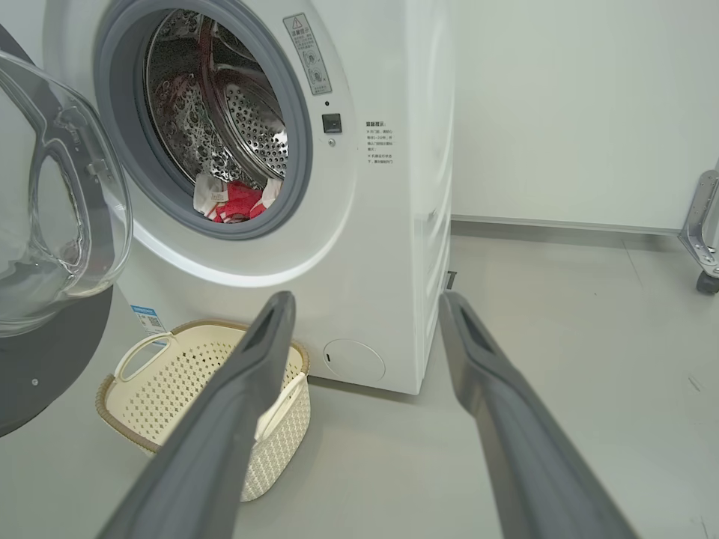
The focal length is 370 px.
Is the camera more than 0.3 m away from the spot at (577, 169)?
yes
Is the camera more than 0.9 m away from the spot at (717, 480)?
no
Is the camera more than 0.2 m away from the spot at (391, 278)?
yes
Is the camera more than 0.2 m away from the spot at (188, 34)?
yes
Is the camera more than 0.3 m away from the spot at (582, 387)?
yes
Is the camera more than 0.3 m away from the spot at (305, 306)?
yes
